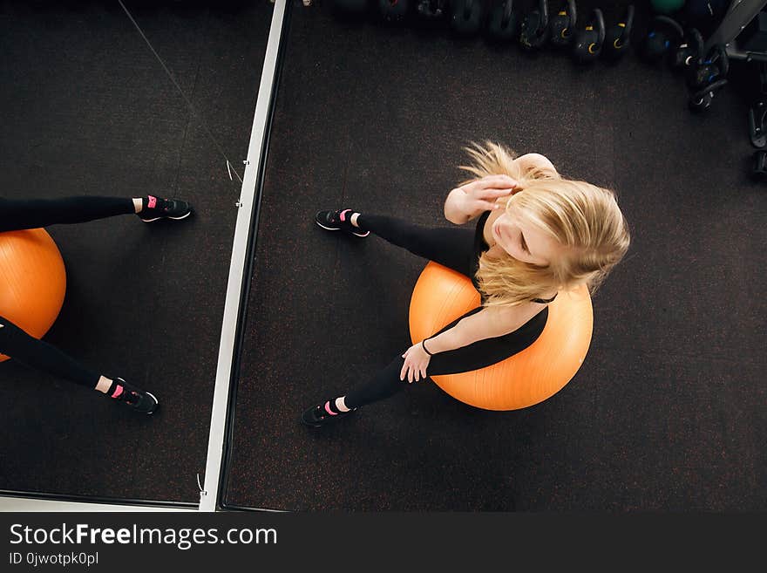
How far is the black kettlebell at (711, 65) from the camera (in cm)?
259.6
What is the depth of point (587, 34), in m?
2.652
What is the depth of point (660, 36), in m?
2.750
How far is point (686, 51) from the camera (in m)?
2.705
